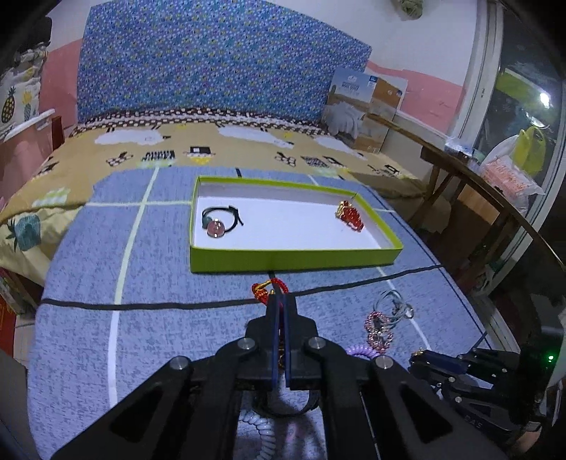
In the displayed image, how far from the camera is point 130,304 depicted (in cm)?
15.5

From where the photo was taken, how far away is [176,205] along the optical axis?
27.7cm

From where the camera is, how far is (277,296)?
114 mm

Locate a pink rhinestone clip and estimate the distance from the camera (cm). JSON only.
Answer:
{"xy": [379, 329], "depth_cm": 20.0}

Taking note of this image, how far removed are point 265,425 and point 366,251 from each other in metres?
0.216

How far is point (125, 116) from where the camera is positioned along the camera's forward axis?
813 mm

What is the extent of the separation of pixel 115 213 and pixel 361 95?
136.8cm

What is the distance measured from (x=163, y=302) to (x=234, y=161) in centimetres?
52.9

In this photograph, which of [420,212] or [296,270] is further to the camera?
[420,212]

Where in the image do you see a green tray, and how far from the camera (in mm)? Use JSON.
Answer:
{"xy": [293, 260], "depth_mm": 225}

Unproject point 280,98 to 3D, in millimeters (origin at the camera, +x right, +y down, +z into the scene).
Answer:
(2, -960, 1210)

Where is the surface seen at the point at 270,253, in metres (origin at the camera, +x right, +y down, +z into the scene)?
(-0.009, 0.009, 0.209)

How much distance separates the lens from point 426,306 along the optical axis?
0.241 m

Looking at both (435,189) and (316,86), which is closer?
(435,189)

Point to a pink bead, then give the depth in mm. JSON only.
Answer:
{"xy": [217, 226], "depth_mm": 244}

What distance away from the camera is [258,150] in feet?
2.446

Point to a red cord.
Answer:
(267,288)

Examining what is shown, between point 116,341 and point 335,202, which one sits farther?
point 335,202

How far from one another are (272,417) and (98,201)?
34.3cm

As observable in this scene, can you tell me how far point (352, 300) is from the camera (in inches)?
8.81

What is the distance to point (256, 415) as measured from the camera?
11.6 centimetres
